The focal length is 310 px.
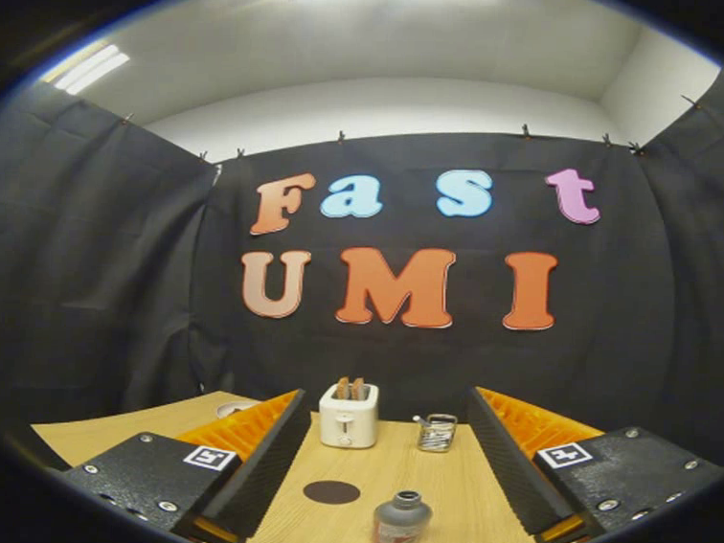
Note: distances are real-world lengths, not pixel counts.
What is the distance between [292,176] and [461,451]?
127.5 centimetres

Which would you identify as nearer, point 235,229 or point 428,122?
point 235,229

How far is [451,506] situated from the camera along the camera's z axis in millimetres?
409

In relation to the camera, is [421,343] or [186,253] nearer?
[421,343]

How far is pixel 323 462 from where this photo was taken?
0.594m

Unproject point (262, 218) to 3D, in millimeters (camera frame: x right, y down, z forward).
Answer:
(-410, -251, 1236)

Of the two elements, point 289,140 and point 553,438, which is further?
point 289,140

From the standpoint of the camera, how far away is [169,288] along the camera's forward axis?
1084 mm

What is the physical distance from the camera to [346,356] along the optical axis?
3.386ft

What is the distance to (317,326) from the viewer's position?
1.082m

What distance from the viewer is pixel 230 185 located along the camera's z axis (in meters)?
1.296

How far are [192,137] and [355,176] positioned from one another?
186.3 centimetres

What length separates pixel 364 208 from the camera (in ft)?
3.699

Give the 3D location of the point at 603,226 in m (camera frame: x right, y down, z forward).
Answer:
(0.871, -0.203, 0.883)

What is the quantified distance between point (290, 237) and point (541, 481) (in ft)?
3.903

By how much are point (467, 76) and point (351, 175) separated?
168.5cm

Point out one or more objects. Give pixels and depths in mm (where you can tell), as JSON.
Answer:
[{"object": "bottle", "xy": [401, 520]}, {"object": "dark round coaster", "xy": [331, 491], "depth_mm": 466}, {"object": "toaster", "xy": [349, 416], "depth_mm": 643}, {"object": "cup", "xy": [437, 433], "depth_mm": 655}, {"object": "wooden table", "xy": [468, 504], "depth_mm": 410}]

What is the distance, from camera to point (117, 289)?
33.98 inches
